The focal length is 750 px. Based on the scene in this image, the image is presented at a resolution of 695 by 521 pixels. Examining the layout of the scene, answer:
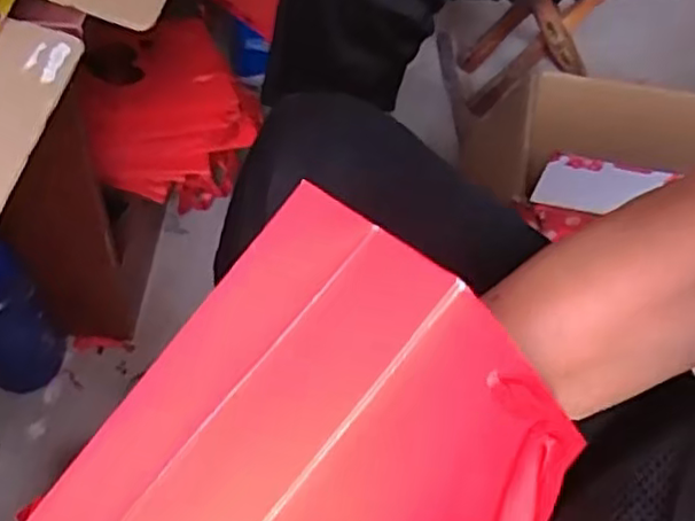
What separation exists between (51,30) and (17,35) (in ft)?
0.078

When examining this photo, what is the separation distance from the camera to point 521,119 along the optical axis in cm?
93.1

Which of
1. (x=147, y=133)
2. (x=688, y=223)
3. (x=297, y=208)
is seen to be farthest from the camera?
(x=147, y=133)

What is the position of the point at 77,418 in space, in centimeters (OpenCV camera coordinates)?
(-30.9, 18.1, 83.6)

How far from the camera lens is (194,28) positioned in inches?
39.33

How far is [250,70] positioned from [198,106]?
225 mm

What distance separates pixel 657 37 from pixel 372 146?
118.1 centimetres

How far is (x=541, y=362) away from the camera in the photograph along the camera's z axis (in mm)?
312

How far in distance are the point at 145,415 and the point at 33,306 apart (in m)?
0.612

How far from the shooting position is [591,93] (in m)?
0.902

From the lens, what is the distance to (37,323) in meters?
0.808

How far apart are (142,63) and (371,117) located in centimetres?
60.3

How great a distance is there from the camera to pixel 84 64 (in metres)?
0.925

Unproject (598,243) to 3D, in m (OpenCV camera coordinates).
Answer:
(0.109, -0.007, 0.334)

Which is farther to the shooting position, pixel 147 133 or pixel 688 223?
pixel 147 133

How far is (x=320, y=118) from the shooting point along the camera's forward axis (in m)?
0.439

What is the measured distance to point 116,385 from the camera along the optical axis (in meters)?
0.866

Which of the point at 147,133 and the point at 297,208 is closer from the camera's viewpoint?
the point at 297,208

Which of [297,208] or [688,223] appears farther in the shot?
[688,223]

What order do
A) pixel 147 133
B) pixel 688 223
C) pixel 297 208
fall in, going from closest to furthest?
1. pixel 297 208
2. pixel 688 223
3. pixel 147 133

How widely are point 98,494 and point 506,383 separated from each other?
0.144 m

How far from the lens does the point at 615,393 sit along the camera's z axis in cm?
33.4

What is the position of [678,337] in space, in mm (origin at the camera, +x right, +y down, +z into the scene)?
(143, 34, 332)
